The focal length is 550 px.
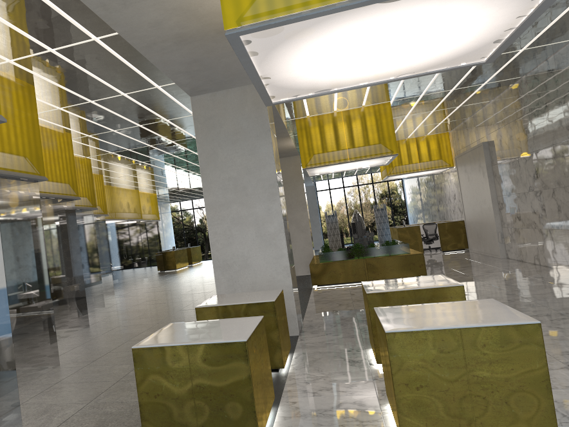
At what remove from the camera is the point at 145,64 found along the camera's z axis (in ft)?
35.7

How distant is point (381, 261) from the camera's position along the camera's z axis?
19.8m

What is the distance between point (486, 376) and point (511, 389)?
219 millimetres

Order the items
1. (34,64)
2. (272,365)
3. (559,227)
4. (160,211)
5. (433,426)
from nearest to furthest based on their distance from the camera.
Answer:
(433,426) → (272,365) → (34,64) → (559,227) → (160,211)

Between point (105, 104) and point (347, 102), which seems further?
point (347, 102)

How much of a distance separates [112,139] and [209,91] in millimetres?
7089

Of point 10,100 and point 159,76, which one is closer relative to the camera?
point 10,100

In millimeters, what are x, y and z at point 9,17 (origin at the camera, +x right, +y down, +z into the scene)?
(-4025, -2949, 7527)

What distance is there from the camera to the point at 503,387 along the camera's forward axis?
5587 millimetres

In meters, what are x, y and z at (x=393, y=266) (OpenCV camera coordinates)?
(3.49, 1.76, 19.79)

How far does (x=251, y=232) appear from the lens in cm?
1189

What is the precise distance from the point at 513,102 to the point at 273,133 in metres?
10.9

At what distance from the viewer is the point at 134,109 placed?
14.3 metres

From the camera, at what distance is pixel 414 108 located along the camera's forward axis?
849 inches

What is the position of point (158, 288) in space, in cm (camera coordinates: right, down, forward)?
(-611, 371, 2639)

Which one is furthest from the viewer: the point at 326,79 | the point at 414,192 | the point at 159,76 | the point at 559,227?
the point at 414,192

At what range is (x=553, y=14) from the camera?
42.7 ft

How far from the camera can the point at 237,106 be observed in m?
11.9

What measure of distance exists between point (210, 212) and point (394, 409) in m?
6.86

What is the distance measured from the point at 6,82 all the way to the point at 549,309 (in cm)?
1153

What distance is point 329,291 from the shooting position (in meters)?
18.7

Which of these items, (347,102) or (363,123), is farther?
(363,123)

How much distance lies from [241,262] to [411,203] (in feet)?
121
